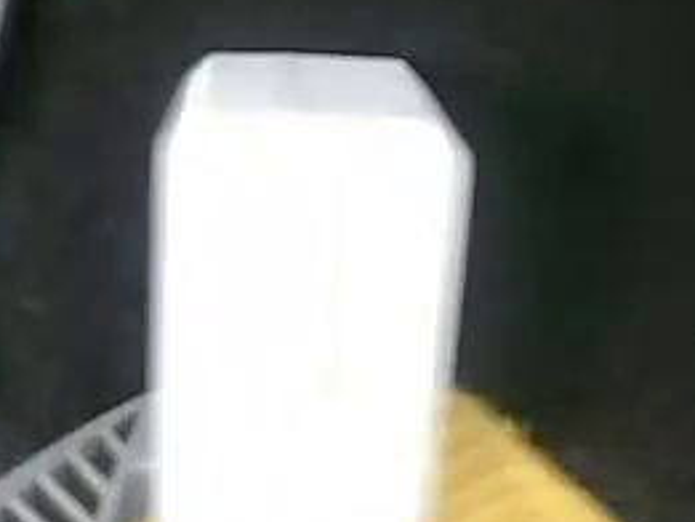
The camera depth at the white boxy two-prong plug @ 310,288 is 100 mm.
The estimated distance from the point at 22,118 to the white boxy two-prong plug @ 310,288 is 45 mm.
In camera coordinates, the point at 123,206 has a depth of 131 mm.
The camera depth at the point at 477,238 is 133 mm.
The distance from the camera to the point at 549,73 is 127 mm.
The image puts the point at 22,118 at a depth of 127 mm.
